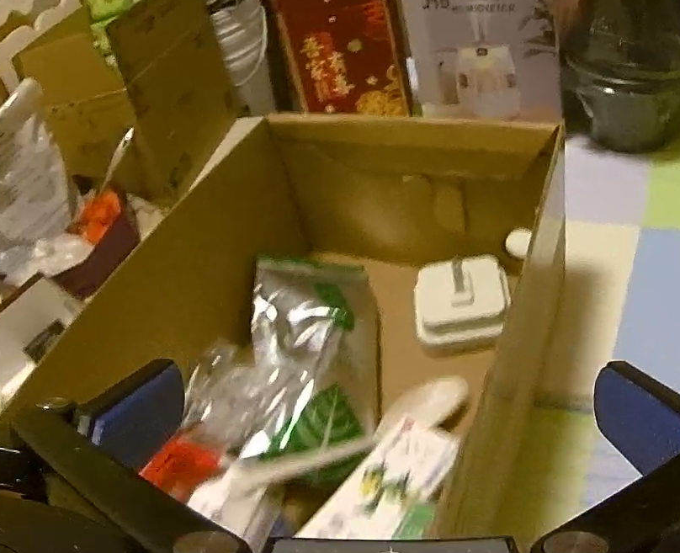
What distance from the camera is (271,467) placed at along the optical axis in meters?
0.334

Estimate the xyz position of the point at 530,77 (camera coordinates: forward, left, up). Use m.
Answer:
(0.515, -0.167, 0.174)

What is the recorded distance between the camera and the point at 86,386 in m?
0.321

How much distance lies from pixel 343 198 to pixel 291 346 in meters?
0.127

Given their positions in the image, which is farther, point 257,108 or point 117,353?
point 257,108

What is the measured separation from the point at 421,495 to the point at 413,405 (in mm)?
86

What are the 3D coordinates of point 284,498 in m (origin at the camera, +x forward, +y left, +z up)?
(0.334, 0.032, -0.123)

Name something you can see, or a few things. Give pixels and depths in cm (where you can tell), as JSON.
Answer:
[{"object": "silver foil bag", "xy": [305, 320], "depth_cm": 40.3}, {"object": "white square night light", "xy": [459, 297], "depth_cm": 40.2}, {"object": "open cardboard box", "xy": [547, 238]}, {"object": "white spoon", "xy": [433, 404], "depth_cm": 36.8}]

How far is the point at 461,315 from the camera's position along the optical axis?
394 millimetres

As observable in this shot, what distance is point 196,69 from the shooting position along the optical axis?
1.322 meters

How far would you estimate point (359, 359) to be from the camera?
0.388 m

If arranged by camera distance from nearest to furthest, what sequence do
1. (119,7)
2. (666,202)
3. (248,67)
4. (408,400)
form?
(408,400) < (666,202) < (119,7) < (248,67)

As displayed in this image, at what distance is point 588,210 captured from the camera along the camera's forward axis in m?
0.479

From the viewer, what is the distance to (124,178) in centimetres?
119.5

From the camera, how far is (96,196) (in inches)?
44.57

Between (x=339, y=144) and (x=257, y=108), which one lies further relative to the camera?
(x=257, y=108)

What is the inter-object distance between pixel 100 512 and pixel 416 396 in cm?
32.4

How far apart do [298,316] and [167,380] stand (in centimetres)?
28.8
